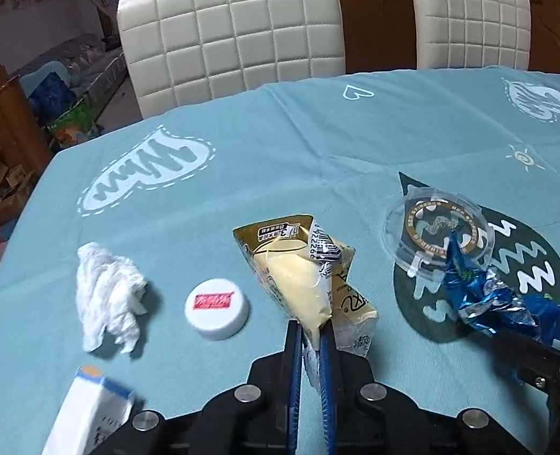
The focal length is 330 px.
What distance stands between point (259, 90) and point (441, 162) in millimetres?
298

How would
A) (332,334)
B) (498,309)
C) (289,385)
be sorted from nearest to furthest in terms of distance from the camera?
(289,385)
(332,334)
(498,309)

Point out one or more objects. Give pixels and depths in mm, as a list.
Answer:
- table (256, 139): 353 mm
- yellow wrapper (309, 279): 107 mm

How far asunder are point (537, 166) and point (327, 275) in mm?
318

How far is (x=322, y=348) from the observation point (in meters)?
0.099

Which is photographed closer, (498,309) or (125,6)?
(498,309)

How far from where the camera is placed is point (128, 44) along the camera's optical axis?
0.465m

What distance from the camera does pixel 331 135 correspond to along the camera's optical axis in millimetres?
341

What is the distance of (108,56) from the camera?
3.541 m

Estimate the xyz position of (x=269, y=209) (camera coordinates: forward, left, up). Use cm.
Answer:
(26.8, 0.9, 1.5)

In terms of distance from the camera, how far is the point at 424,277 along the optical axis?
0.201 metres

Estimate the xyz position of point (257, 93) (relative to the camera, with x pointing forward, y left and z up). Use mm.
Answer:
(454, 35, 196)

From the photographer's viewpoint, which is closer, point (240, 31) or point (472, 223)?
point (472, 223)

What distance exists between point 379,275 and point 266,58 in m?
0.484

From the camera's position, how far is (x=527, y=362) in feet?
0.329

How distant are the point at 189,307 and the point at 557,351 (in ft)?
0.659

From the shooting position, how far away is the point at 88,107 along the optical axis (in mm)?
2139

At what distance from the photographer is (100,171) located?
14.43 inches
